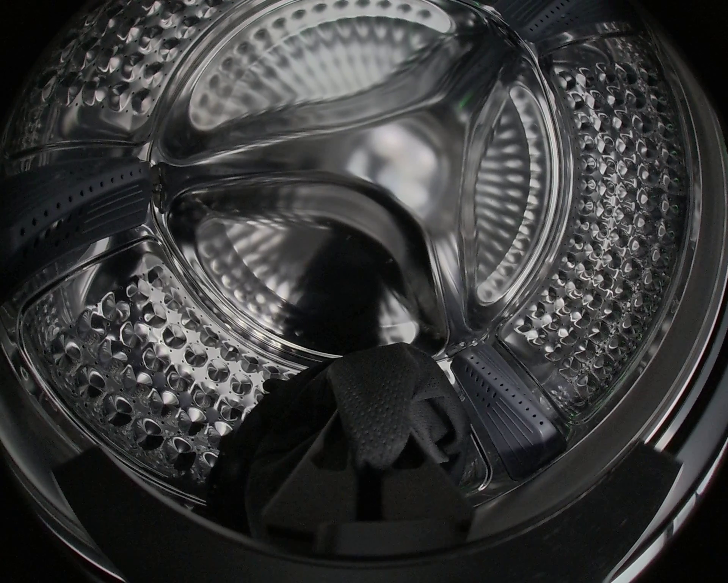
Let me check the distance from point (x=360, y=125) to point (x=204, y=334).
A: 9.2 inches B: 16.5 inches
A
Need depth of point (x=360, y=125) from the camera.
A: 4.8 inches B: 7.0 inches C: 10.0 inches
A
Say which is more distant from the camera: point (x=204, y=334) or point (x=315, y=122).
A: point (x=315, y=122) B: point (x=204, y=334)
B
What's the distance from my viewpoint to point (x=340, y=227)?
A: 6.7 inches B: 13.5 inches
A
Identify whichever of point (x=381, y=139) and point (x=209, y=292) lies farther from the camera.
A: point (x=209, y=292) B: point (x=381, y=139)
A
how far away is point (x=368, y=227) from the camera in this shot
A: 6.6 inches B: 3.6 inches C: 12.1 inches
A
